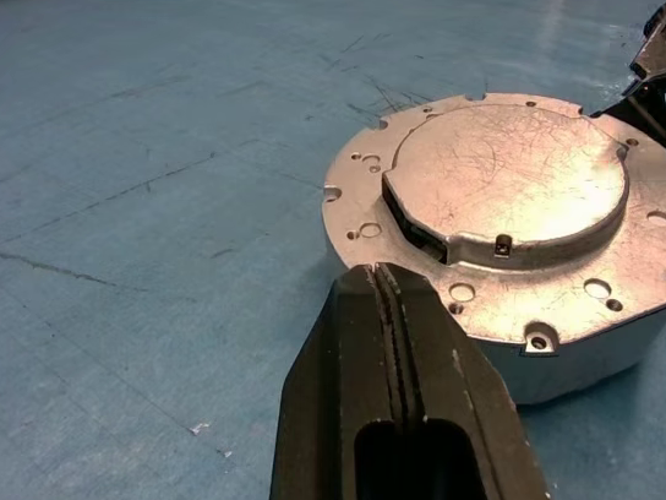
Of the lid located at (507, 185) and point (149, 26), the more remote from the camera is point (149, 26).
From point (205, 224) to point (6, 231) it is 7.0 centimetres.
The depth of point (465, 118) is 14.3 centimetres.
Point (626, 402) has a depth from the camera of 12.1 centimetres.
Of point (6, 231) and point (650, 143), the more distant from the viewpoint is point (6, 231).
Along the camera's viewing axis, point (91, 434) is 11.4 centimetres out.
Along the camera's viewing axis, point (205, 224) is 17.4 centimetres out.
